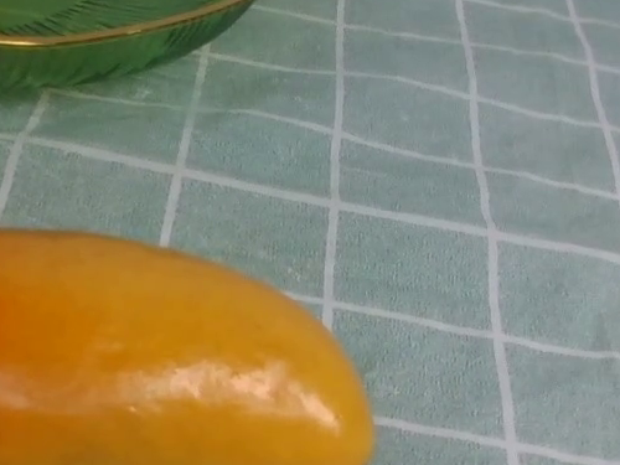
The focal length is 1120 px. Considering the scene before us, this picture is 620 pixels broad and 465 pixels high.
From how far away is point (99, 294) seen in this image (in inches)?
8.40

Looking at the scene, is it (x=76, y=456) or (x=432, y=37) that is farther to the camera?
(x=432, y=37)

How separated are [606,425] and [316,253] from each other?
9.0 centimetres

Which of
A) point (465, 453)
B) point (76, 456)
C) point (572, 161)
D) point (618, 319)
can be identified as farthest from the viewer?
point (572, 161)

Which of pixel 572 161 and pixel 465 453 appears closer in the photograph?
pixel 465 453

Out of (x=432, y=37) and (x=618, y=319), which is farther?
(x=432, y=37)

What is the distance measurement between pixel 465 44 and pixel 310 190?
0.393ft

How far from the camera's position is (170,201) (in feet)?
1.070

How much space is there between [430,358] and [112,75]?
0.443 ft

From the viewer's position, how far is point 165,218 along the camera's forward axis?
1.049 ft

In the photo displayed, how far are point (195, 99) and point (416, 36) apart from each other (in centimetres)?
10.3

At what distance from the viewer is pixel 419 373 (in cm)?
29.6

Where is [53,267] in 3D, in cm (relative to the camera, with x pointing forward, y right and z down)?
(21.7, -5.0, 0.7)

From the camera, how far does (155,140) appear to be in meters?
0.347

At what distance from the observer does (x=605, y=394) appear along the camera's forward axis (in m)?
0.305

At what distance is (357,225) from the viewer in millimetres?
337

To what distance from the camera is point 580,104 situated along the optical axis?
416 millimetres

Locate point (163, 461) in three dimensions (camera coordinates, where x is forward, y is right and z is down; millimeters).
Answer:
(211, -28, 44)

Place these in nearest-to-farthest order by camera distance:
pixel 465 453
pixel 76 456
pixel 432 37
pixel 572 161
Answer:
1. pixel 76 456
2. pixel 465 453
3. pixel 572 161
4. pixel 432 37

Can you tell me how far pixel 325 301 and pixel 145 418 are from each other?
10.9 cm

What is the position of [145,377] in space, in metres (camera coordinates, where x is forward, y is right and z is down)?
(0.207, -0.031, 0.027)

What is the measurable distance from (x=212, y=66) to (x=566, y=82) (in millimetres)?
131

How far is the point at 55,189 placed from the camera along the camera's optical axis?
1.046ft
